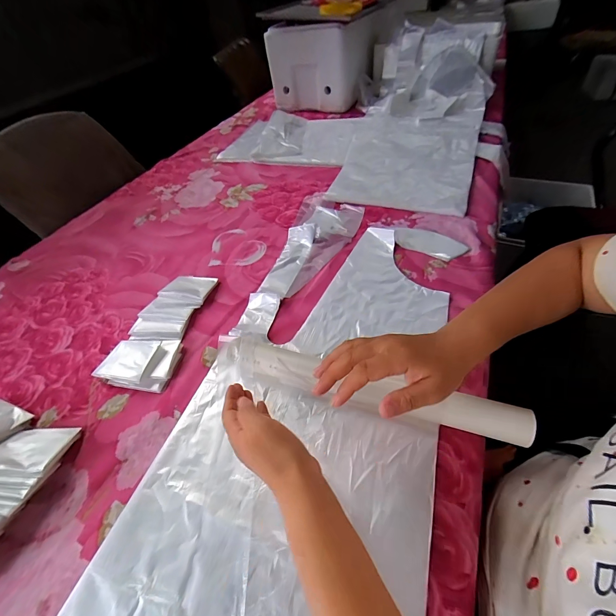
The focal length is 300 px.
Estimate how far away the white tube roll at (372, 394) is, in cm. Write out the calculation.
Endpoints: (241, 358), (537, 430)
Physical size ≈ 37.2 cm
Size in pixels = √((537 − 241)² + (430 − 358)²) = 305 px
Depth = focal length × physical size / size in pixels = 300 × 37.2 / 305 = 36.6 cm
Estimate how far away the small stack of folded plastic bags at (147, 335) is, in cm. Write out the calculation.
Endpoints: (209, 277), (123, 388)
Physical size ≈ 22.6 cm
Size in pixels = √((209 − 123)² + (388 − 277)²) = 140 px
Depth = focal length × physical size / size in pixels = 300 × 22.6 / 140 = 48.4 cm
